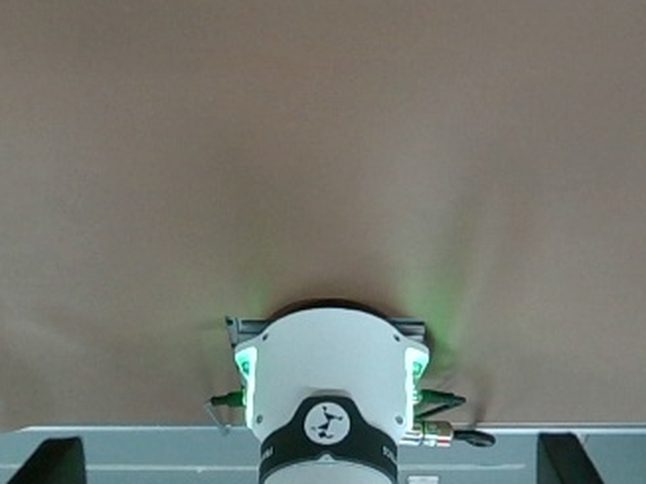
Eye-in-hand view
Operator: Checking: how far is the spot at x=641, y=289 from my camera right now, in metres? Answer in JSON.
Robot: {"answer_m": 0.688}
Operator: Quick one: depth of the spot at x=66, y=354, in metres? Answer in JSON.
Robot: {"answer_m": 0.785}
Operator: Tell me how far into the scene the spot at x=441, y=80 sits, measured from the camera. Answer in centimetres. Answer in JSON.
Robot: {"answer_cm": 52.1}
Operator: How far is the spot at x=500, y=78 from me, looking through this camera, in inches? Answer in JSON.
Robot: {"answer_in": 20.4}
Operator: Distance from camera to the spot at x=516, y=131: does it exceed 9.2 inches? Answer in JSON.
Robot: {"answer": true}
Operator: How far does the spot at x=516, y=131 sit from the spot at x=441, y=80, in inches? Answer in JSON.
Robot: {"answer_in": 3.0}
